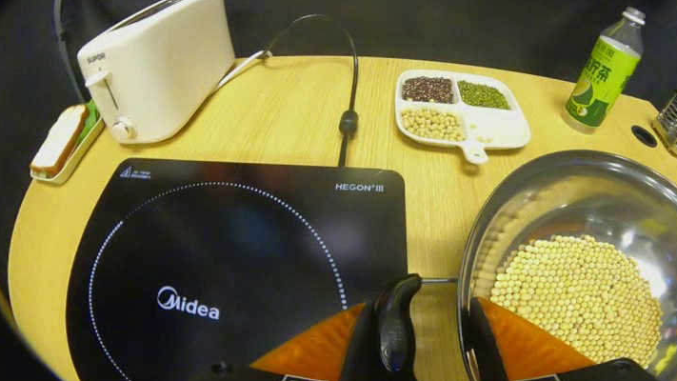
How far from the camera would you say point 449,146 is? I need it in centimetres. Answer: Roughly 26.5cm from the viewpoint.
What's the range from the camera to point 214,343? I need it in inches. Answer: Estimated at 5.6in.
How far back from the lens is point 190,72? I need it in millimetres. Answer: I'd say 317mm.
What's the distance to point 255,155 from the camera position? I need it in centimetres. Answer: Depth: 29.5cm.
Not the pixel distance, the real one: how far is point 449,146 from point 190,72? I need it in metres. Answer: Around 0.317m, point to point.
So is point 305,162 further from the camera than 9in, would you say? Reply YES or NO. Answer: YES
